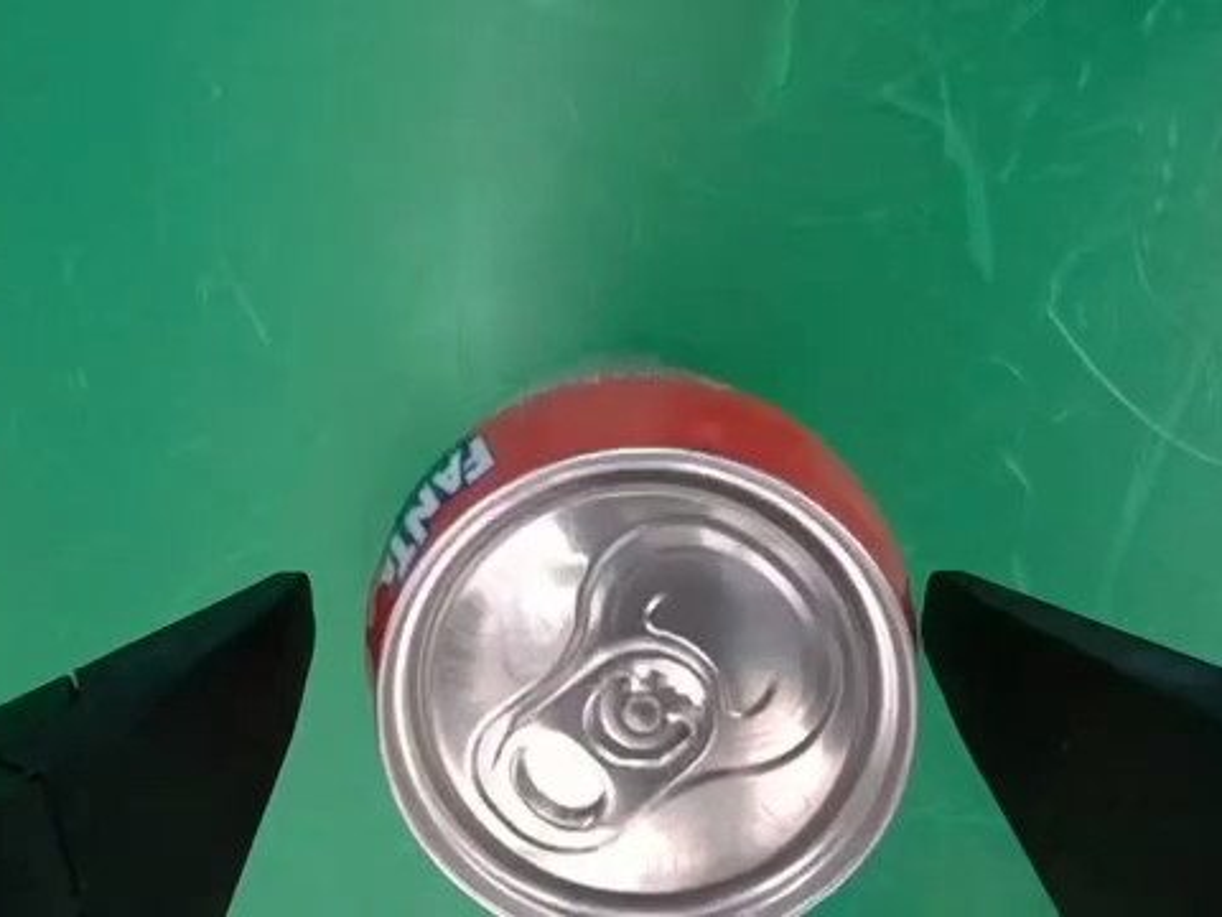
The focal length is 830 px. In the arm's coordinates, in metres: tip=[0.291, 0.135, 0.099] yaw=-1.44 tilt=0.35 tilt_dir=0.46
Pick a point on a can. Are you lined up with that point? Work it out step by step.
Can: at (642, 650)
Going straight down, the gripper lands at: (620, 610)
Gap right in the image ≈ 0.002 m
Gap up in the image ≈ -0.004 m
Image right, in the arm's axes = (cos(yaw), sin(yaw)) = (cos(-1.44), sin(-1.44)) = (0.130, -0.991)
Image up, in the arm's axes = (-sin(yaw), cos(yaw)) = (0.991, 0.130)
Move = gap right × image right + gap up × image up = 0.002 × (0.130, -0.991) + (-0.004) × (0.991, 0.130) = (-0.004, -0.003) m
New position = tip + move = (0.291, 0.135) + (-0.004, -0.003) = (0.287, 0.132) m
Length of the move = √((-0.004)² + (-0.003)²) = 0.005 m
Lined up (within 0.02 m)? 0.005 < 0.02, so yes
